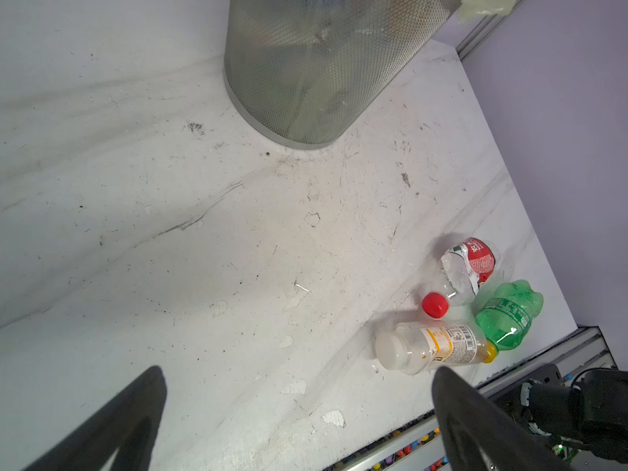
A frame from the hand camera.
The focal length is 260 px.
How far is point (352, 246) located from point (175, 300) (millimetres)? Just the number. 238
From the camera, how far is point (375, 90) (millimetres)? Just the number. 327
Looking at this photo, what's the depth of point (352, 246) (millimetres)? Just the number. 391
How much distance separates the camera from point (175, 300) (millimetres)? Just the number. 273
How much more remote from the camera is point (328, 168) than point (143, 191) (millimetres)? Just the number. 126
